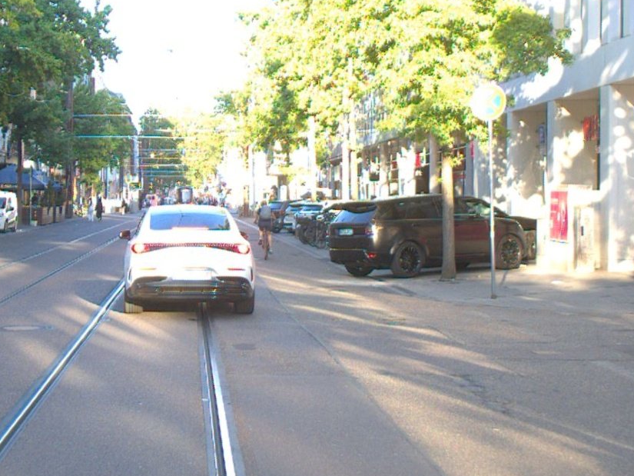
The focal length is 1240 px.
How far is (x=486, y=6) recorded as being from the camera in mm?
26682

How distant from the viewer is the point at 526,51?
2580 centimetres

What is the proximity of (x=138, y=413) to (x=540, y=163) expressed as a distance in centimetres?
2694

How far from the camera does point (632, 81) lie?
26.5 meters

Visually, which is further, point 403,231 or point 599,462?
point 403,231

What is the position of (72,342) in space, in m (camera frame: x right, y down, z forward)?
(-2.74, 1.12, 13.81)

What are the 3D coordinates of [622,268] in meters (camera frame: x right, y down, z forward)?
(6.41, 0.60, 26.87)

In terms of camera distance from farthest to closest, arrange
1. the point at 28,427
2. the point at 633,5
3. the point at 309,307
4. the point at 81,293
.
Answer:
1. the point at 633,5
2. the point at 81,293
3. the point at 309,307
4. the point at 28,427

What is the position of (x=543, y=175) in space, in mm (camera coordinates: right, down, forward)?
(6189, -1642, 34726)

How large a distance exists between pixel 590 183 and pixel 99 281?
13.1 metres

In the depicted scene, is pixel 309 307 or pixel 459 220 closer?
pixel 309 307

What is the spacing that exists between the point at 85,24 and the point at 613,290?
37904 mm

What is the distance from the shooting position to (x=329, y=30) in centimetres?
2734

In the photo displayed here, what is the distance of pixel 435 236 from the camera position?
27766 mm

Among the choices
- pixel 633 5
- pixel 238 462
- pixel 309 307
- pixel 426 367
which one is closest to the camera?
pixel 238 462

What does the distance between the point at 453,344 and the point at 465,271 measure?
14.8 meters

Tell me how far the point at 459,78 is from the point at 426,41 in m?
1.03

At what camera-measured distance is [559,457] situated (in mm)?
7982

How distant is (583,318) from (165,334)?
619 centimetres

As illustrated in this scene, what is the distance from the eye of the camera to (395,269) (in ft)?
89.6

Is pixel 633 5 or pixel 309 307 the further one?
pixel 633 5

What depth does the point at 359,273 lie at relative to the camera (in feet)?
94.3

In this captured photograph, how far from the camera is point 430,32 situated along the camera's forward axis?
83.2 feet
